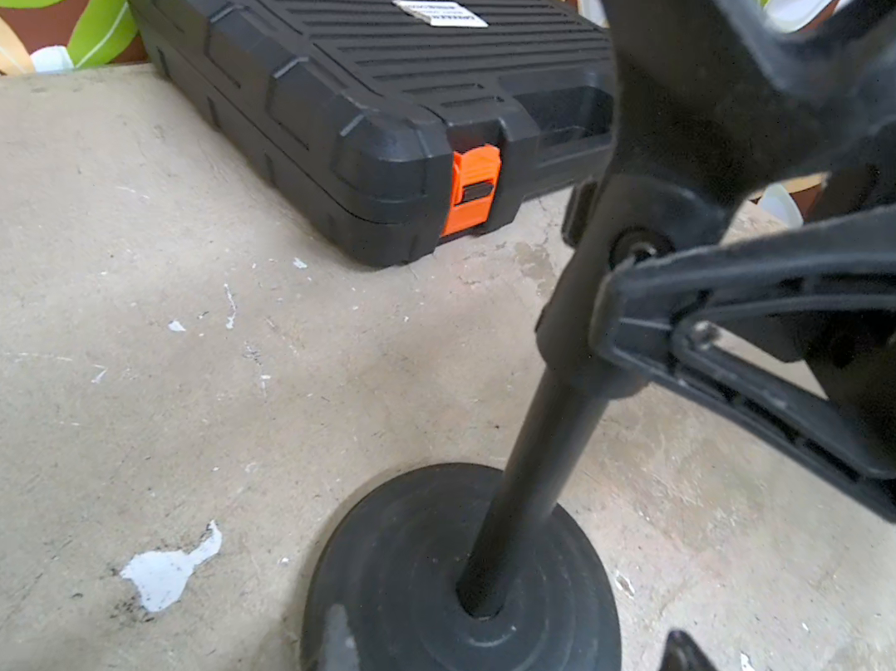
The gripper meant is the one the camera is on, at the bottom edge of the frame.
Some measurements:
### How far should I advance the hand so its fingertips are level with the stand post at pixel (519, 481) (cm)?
4.7 centimeters

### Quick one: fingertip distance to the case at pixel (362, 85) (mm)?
284 millimeters

